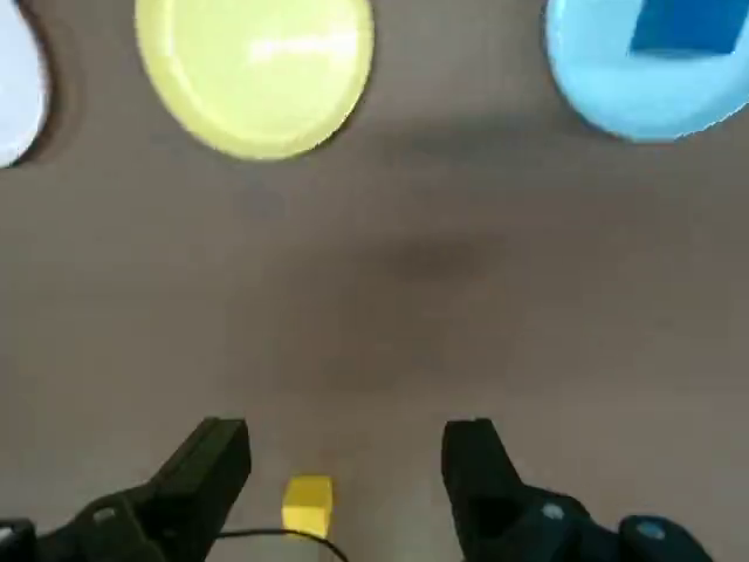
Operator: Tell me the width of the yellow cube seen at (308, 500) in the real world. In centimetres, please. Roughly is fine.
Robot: 6 centimetres, roughly.
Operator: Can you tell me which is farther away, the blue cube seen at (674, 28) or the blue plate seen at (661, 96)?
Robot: The farther one is the blue plate.
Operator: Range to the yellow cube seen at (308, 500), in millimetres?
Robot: Roughly 521 millimetres.
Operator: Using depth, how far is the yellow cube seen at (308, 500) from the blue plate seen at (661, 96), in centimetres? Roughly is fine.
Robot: Best guess: 53 centimetres.
